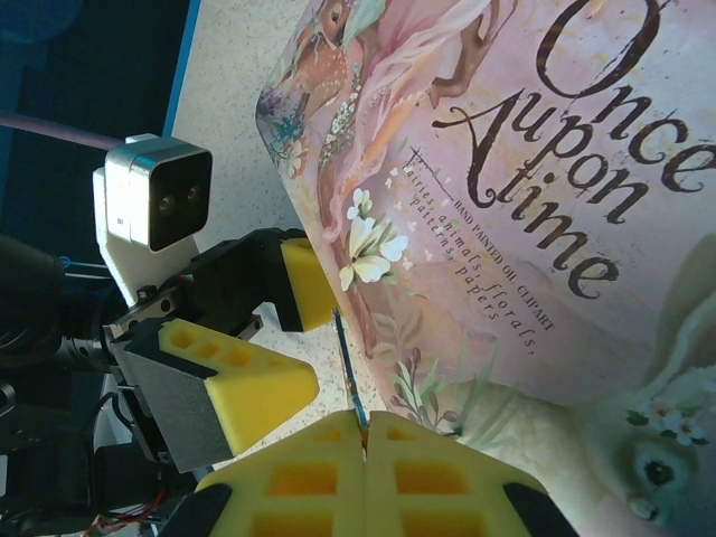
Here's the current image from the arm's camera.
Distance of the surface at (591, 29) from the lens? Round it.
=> About 10cm
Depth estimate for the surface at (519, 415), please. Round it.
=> About 11cm
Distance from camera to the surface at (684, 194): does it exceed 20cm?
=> No
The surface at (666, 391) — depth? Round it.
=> About 8cm
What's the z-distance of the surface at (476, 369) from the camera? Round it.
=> About 12cm
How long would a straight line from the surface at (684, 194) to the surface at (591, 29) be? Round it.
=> About 5cm
